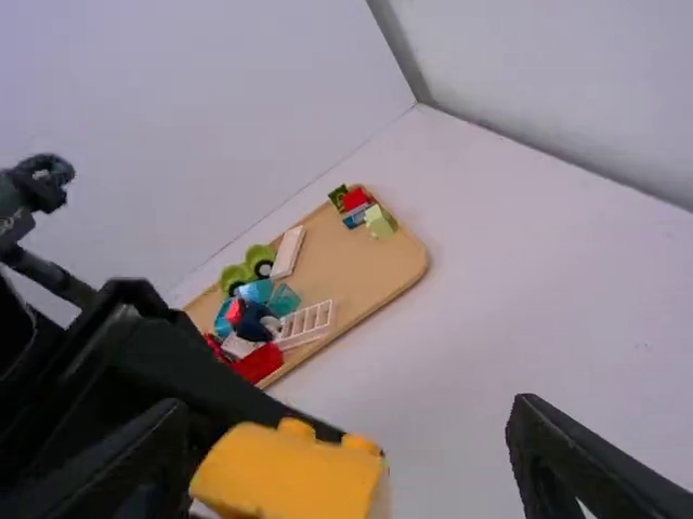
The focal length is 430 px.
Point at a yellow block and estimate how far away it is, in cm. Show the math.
Position in the image: (287, 476)
Edge pixels: (198, 468), (384, 468)
Apparent size = 384 - 198 = 186 px
True size: about 3.5 cm
Distance = focal length * true size / apparent size = 430 * 3.5 / 186 = 8.1 cm
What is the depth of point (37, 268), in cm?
11.1
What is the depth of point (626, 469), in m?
0.060
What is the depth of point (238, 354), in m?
0.505
